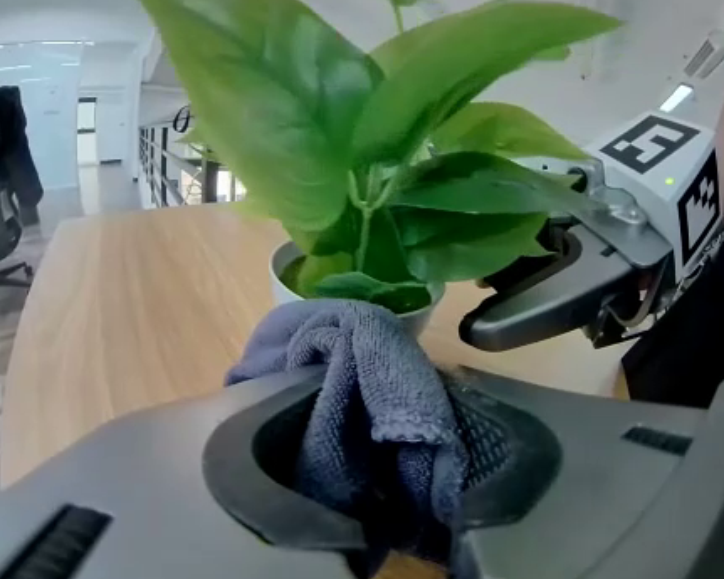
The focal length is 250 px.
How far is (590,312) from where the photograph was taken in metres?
0.113

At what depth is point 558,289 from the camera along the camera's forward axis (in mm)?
113

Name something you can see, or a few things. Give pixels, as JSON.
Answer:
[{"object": "white pot", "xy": [288, 271]}, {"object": "bunched grey cloth", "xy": [367, 390]}]

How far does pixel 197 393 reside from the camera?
0.549 ft

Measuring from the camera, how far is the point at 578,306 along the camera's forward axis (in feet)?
0.362

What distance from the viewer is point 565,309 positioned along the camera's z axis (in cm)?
11.1

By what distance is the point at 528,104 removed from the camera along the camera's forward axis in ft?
12.860

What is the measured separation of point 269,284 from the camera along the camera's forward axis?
12.05 inches
